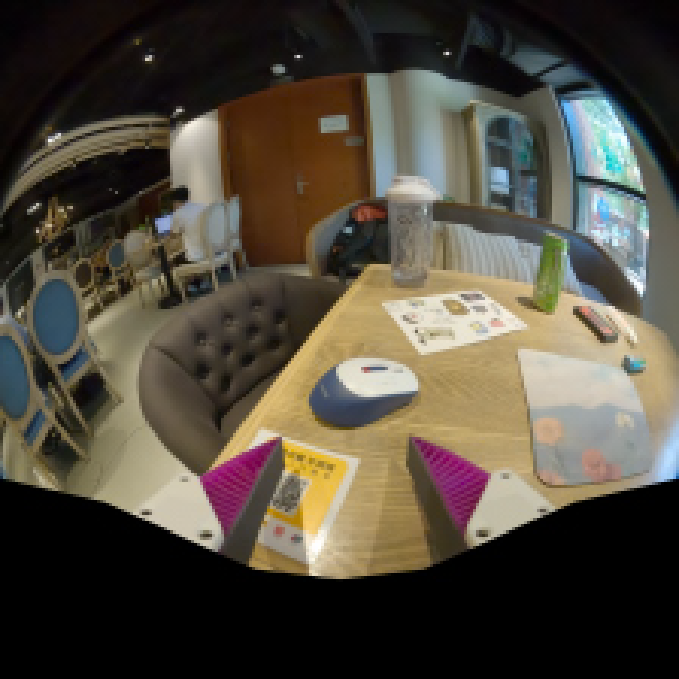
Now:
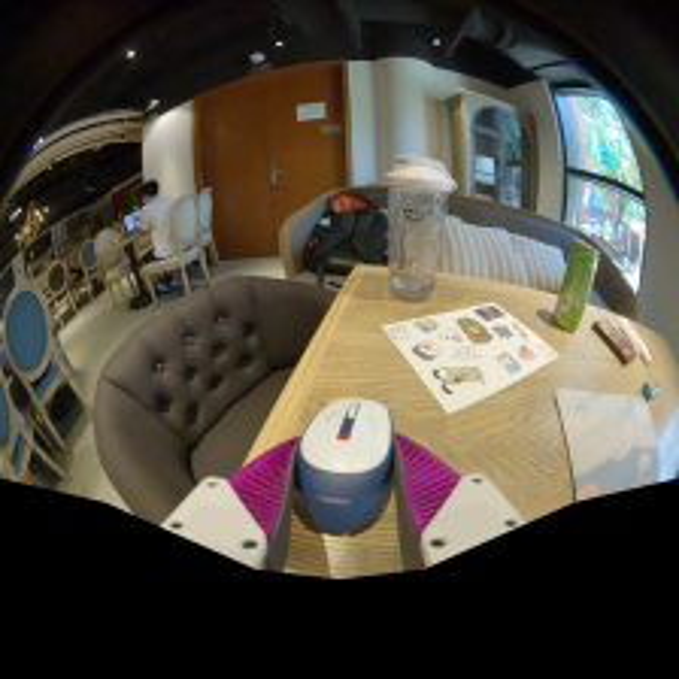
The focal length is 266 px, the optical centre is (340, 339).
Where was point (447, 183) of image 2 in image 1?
[432, 195]
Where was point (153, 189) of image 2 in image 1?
[183, 195]
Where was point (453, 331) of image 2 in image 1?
[436, 307]
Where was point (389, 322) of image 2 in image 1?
[388, 301]
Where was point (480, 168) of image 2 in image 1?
[495, 179]
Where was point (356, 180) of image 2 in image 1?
[377, 191]
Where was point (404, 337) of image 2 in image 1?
[397, 310]
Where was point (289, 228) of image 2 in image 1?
[315, 236]
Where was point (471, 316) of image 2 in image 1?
[454, 298]
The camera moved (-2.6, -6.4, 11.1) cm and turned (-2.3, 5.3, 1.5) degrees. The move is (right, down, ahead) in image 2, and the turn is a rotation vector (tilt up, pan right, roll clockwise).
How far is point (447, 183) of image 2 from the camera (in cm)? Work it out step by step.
Match in image 1: (432, 195)
Lens distortion: too large to triangulate
Estimated depth ≈ 28.8 cm
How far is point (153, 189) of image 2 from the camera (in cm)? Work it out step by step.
Match in image 1: (183, 195)
Lens distortion: too large to triangulate
Estimated depth ≈ 170.5 cm
